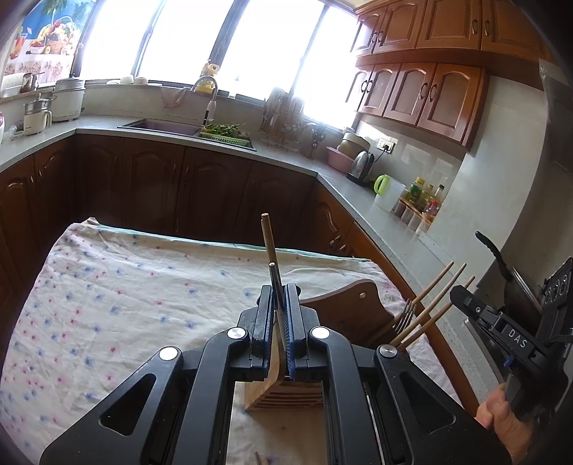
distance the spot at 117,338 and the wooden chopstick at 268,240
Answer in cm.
25.3 cm
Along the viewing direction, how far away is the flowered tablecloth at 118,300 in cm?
25.8 cm
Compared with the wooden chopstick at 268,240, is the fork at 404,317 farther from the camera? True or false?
true
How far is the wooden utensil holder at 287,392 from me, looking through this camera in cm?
15.7 cm
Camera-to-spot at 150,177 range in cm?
101.7 cm
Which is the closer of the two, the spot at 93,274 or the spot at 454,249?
the spot at 93,274
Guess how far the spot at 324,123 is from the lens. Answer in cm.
136.5 cm
